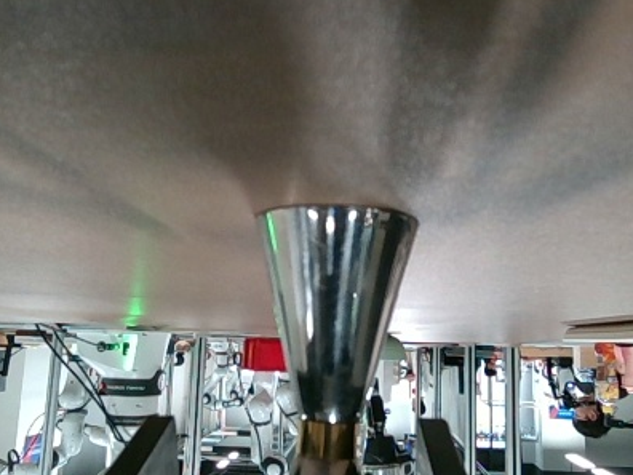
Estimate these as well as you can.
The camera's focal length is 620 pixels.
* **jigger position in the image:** 331,309
